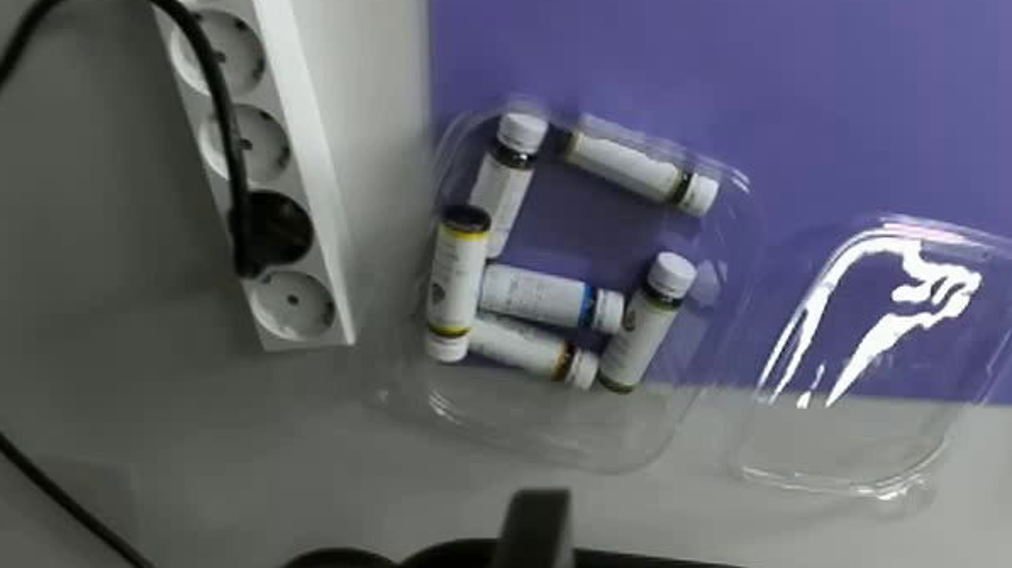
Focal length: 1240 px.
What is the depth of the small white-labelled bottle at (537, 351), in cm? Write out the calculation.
Actual size ≈ 6.9 cm
Opposite edges: (473, 330), (599, 372)
Size in the image = √((599 − 473)² + (372 − 330)²) = 133 px
Depth = focal length × actual size ÷ size in the image = 1240 × 6.9 ÷ 133 = 64.3 cm
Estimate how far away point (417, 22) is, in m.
0.570
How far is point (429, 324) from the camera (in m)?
0.616
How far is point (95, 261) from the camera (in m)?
0.639
